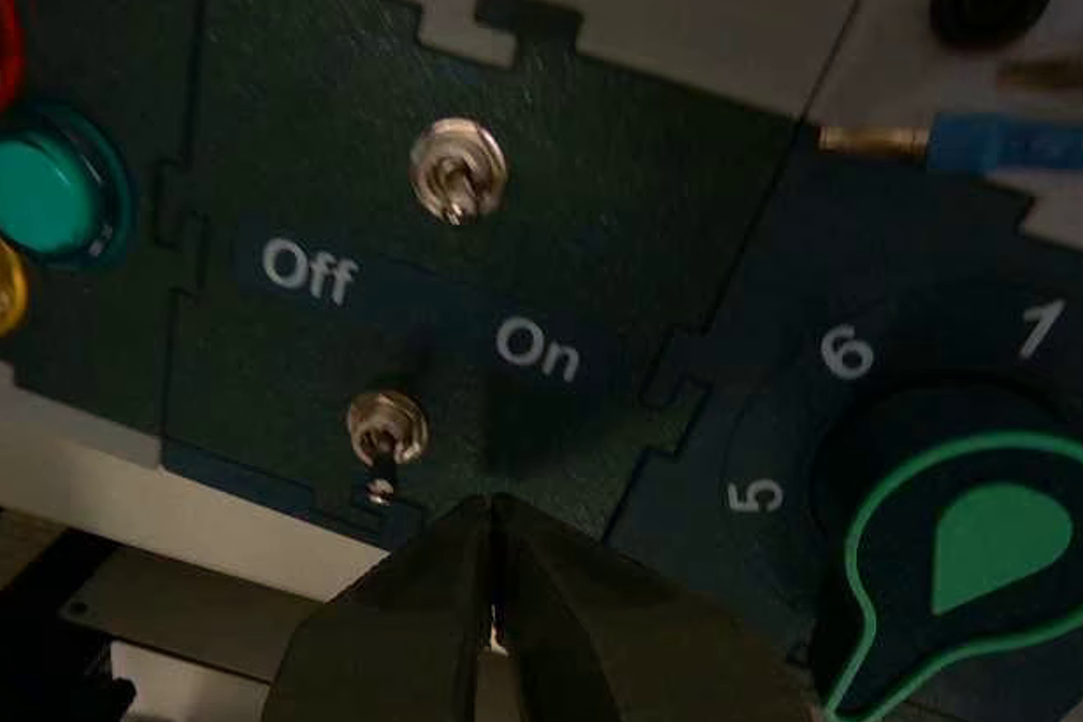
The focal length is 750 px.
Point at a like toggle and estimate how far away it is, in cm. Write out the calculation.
Pixel: (457, 167)
Endpoints: (434, 124), (479, 215)
Apparent size = √((479 − 434)² + (215 − 124)²) = 102 px
Actual size ≈ 1.6 cm
Distance from the camera = focal length × actual size / apparent size = 750 × 1.6 / 102 = 11.8 cm
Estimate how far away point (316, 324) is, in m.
0.144
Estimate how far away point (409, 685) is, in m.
0.073
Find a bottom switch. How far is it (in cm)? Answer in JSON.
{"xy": [387, 429], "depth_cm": 14.7}
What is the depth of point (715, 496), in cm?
14.1
